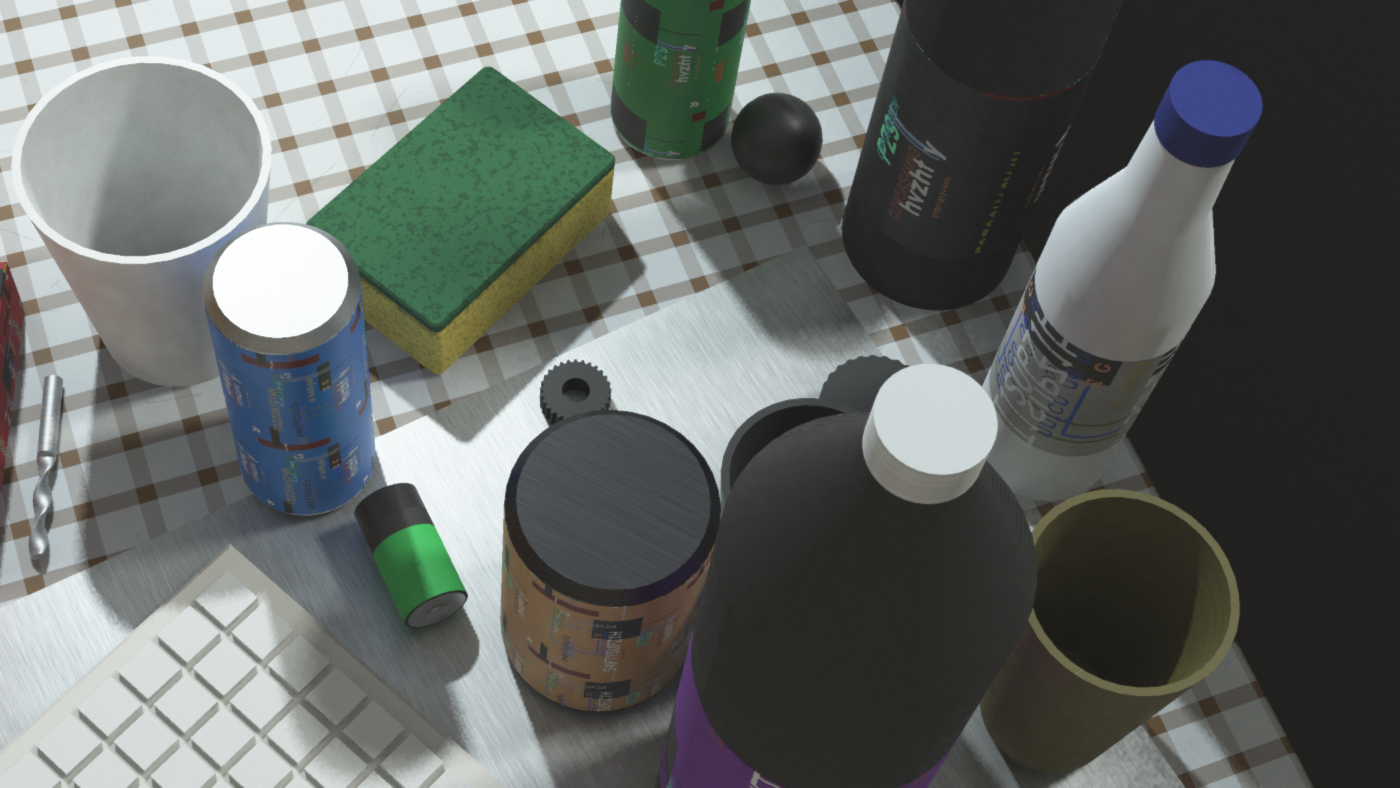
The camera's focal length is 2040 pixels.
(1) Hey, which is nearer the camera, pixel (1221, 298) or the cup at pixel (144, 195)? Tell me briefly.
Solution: The cup at pixel (144, 195) is closer to the camera.
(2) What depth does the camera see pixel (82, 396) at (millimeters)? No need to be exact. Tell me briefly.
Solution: 813 mm.
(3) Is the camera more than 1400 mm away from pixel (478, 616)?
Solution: No.
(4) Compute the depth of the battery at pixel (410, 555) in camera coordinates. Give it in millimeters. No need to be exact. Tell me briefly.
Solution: 765 mm from the camera.
